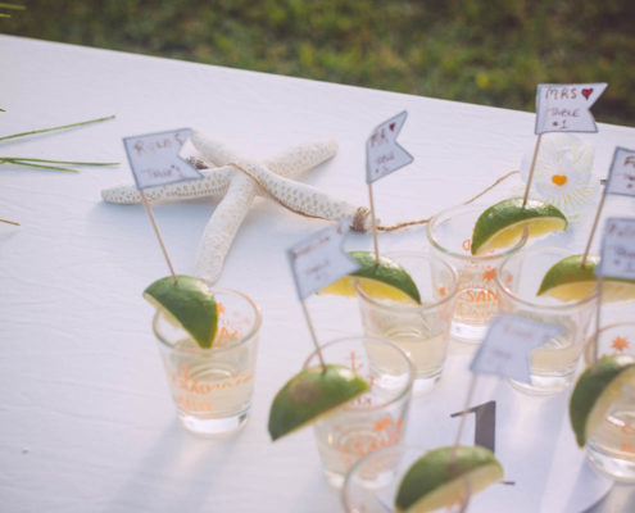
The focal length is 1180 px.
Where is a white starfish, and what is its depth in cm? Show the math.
Location: (243, 194)
Endpoints: (104, 199), (366, 209)
Apparent span = √((366 - 104)² + (209 - 199)²) = 262 px
True span ≈ 16.2 cm
Depth = focal length · true span / apparent span = 1180 · 16.2 / 262 = 73.0 cm
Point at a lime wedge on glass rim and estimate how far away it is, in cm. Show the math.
Location: (313, 396)
Endpoints: (268, 423), (355, 373)
Apparent span = √((355 - 268)² + (423 - 373)²) = 100 px
True span ≈ 4.4 cm
Depth = focal length · true span / apparent span = 1180 · 4.4 / 100 = 51.9 cm
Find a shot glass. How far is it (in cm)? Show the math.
Location: (367, 408)
Endpoints: (338, 486), (384, 340)
Apparent span = √((384 - 338)² + (486 - 340)²) = 153 px
True span ≈ 6.9 cm
Depth = focal length · true span / apparent span = 1180 · 6.9 / 153 = 53.2 cm
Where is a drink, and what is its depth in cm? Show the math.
Location: (213, 367)
Endpoints: (200, 434), (227, 290)
Apparent span = √((227 - 200)² + (434 - 290)²) = 147 px
True span ≈ 7.0 cm
Depth = focal length · true span / apparent span = 1180 · 7.0 / 147 = 56.2 cm
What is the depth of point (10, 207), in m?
0.757
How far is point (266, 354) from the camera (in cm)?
62.8
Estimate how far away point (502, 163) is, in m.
0.785
